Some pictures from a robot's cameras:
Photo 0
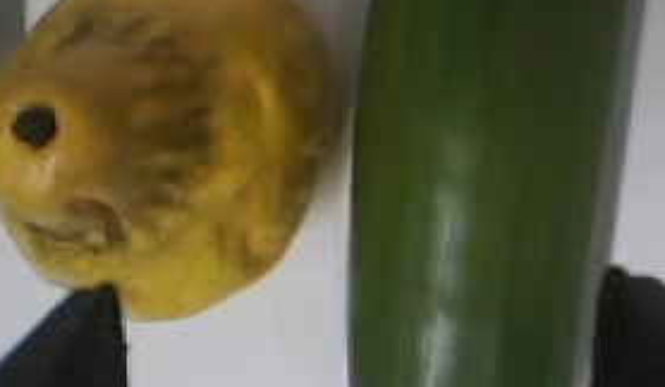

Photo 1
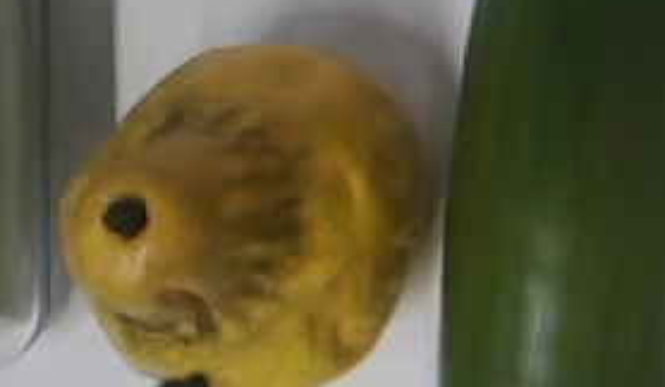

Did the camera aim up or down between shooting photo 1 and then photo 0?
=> Down.
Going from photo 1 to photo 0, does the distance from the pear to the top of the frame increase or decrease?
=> Decrease.
